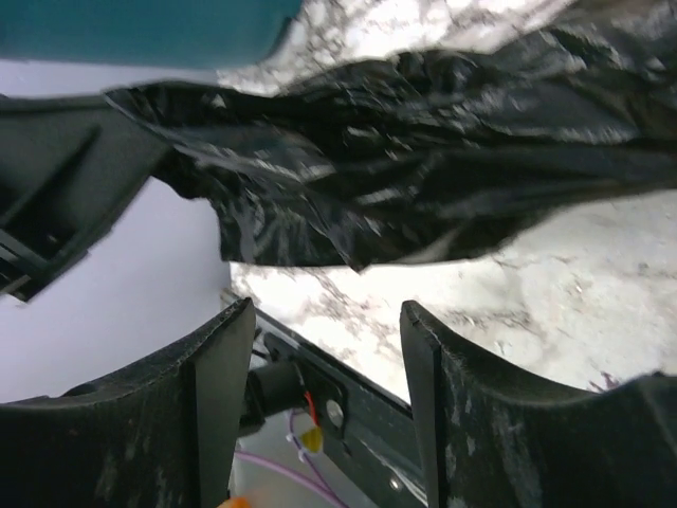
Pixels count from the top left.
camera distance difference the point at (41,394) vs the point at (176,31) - 243 mm
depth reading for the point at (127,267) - 661 mm
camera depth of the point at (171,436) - 80 mm
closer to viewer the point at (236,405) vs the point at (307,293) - the point at (236,405)
